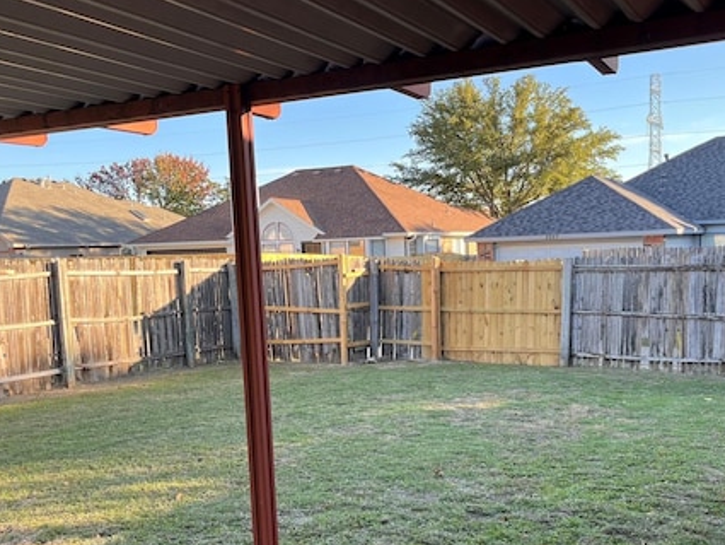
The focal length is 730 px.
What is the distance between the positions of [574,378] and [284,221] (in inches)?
536

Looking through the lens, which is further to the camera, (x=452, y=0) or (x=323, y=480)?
(x=323, y=480)

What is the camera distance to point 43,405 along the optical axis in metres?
8.58

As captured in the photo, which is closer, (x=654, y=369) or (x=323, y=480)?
(x=323, y=480)

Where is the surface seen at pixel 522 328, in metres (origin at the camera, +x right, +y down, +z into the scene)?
(2.34, 0.82, 10.42)

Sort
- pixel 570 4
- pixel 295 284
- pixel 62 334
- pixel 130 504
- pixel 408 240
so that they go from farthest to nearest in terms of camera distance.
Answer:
pixel 408 240, pixel 295 284, pixel 62 334, pixel 130 504, pixel 570 4

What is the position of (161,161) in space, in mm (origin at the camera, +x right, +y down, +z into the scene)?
(-9808, -5371, 37026)

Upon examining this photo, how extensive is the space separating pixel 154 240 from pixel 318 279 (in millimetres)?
11077

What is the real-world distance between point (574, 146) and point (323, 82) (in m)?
24.5

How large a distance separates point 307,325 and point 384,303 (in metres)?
1.31

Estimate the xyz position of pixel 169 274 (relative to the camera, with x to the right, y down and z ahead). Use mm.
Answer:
(-2974, 46, 11566)

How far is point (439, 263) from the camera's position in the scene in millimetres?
11294

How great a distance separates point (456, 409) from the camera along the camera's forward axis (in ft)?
24.6

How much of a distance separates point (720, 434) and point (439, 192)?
888 inches

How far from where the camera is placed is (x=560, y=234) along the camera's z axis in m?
15.3

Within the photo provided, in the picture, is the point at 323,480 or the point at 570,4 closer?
the point at 570,4

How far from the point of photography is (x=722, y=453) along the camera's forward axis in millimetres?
5274

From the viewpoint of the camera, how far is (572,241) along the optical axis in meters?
15.3

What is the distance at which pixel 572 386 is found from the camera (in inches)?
330

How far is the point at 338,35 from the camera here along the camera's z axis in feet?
8.14

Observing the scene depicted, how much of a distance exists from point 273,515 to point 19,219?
59.5 feet

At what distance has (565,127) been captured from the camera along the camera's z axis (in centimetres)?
2588

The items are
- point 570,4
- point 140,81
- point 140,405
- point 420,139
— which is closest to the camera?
point 570,4
